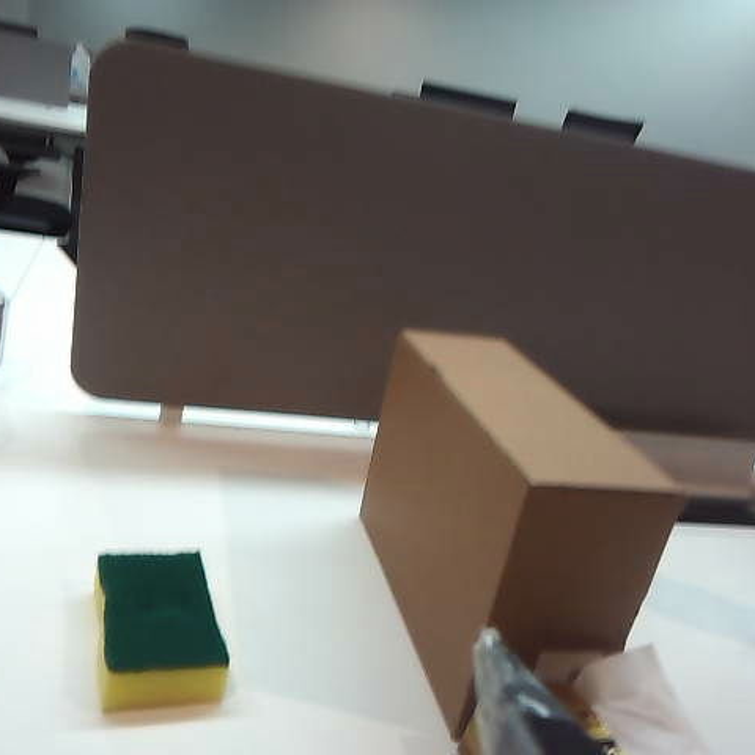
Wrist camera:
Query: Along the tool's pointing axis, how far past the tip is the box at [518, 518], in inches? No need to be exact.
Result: Around 9 inches to go.
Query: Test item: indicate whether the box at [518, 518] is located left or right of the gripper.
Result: From what I can see, right.
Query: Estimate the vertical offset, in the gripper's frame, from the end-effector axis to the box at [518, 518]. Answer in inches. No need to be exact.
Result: Shift 6 inches down.
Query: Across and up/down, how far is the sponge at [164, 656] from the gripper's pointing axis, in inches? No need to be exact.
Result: It's 3 inches left and 10 inches down.
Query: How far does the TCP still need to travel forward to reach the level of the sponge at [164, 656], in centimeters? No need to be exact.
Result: About 21 centimeters along the axis.
